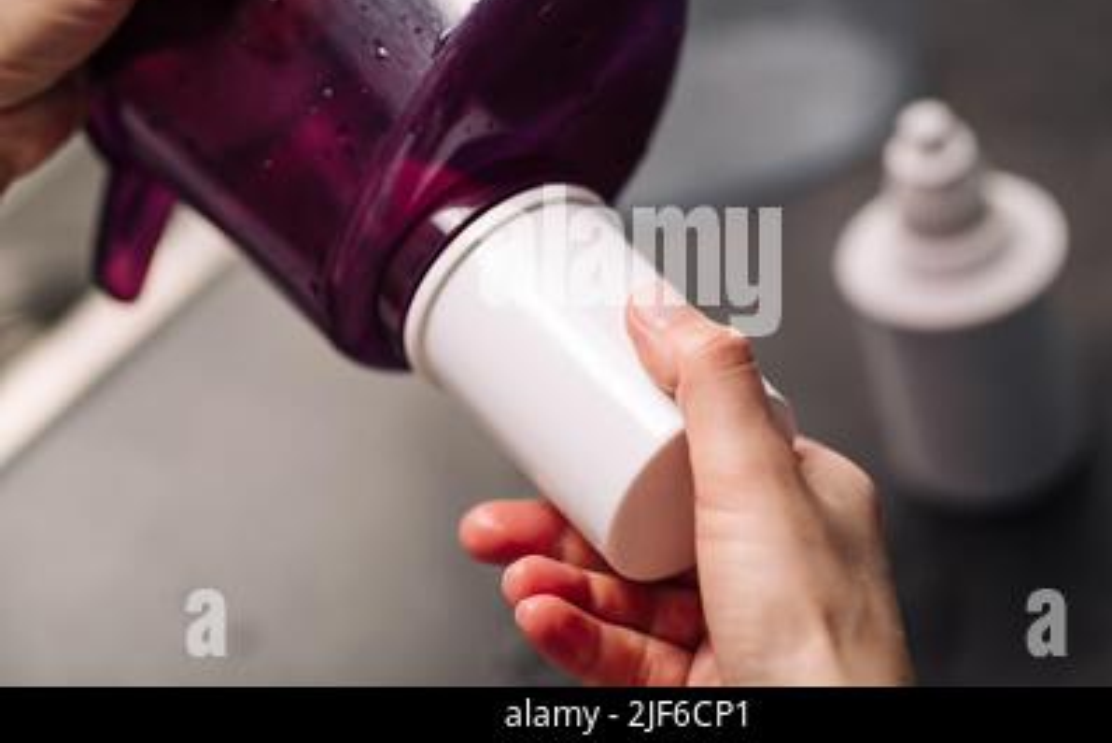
> Hey, how wide's the white filter cartridge near column 564, row 371, in cm?
5.3 centimeters
> Say the depth of the white filter cartridge near column 564, row 371. I need it in cm.
71.2 centimeters
